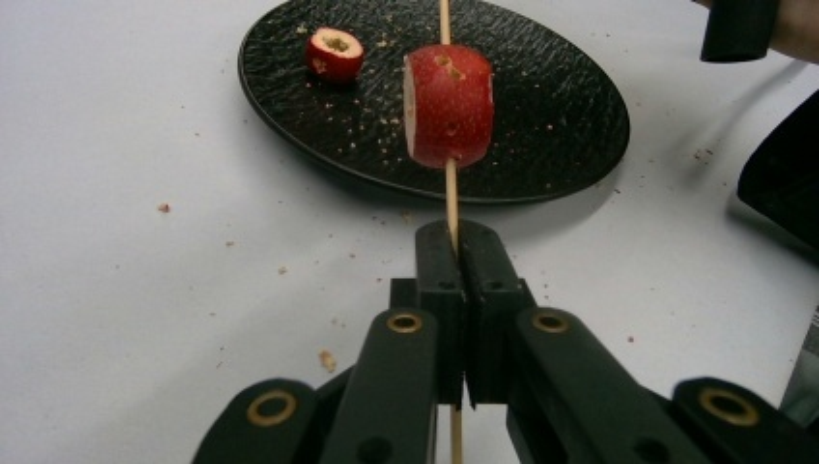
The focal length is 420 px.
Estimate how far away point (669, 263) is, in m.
0.190
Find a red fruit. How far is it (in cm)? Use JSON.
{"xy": [447, 72], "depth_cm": 9.3}
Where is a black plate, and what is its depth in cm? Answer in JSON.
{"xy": [561, 113], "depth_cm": 23.6}
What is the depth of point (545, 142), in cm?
21.6
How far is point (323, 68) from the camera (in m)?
0.213
